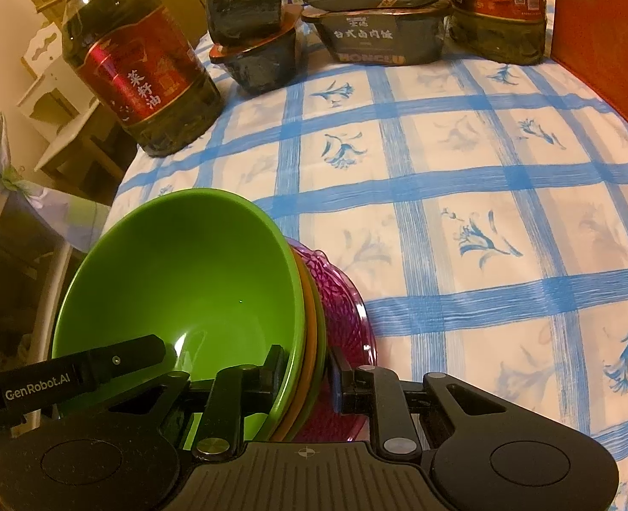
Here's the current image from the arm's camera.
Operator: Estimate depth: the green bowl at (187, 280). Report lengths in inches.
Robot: 6.9 in.
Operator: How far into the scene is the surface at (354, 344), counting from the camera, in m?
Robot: 0.182 m.
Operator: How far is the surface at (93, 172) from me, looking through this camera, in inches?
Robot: 53.3 in.
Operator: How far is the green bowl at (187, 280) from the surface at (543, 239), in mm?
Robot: 266 mm.
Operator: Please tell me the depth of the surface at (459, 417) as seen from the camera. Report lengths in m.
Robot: 0.063 m.
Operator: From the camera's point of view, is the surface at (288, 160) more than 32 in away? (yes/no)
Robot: No.
